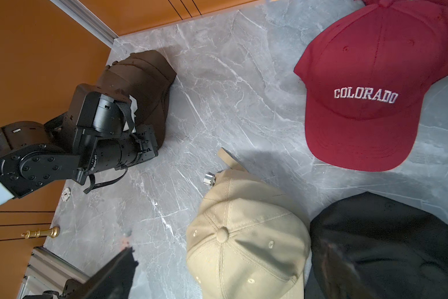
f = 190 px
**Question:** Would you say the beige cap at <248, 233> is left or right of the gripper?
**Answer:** From what I can see, right.

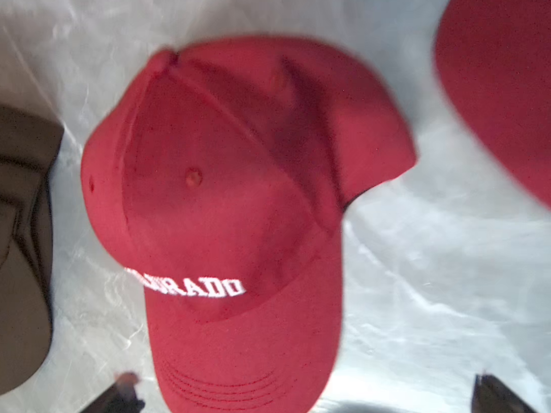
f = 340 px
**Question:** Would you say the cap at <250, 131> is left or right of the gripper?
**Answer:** From what I can see, left.

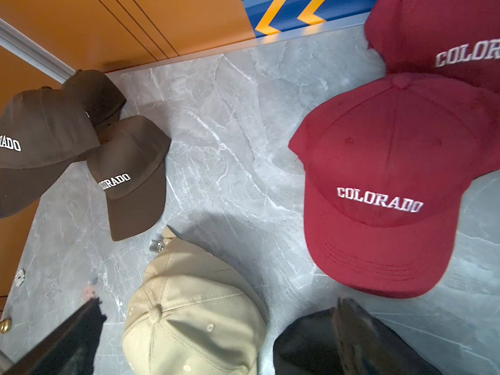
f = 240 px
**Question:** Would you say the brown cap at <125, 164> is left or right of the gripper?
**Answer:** From what I can see, left.

